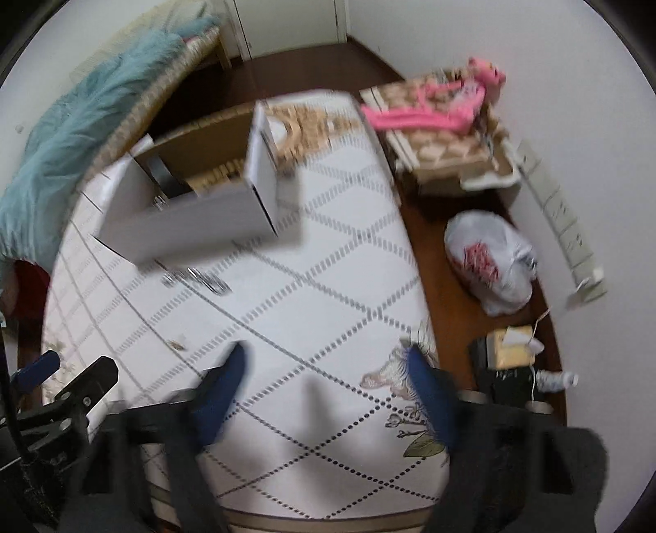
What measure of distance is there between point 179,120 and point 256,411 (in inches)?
66.58

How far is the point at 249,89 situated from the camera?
1190mm

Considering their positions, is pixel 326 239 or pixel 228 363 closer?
pixel 228 363

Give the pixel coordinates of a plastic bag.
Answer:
[490, 263]

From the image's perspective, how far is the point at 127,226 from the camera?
16.6 centimetres

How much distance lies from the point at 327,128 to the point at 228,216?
183 millimetres

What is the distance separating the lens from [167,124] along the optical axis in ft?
3.778

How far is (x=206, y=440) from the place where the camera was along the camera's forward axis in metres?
0.066

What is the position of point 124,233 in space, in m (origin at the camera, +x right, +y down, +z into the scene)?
(-0.183, -0.041, 0.172)

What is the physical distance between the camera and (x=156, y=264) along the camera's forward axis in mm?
225

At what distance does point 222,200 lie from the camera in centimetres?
16.6

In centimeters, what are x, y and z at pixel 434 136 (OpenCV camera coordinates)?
(29.4, -38.7, 56.4)

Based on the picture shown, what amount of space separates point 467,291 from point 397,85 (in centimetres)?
71.5

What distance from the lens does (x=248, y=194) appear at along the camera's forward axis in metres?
0.165

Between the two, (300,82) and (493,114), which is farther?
(300,82)

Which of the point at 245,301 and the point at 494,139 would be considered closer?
the point at 245,301

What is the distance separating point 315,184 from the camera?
0.240 metres
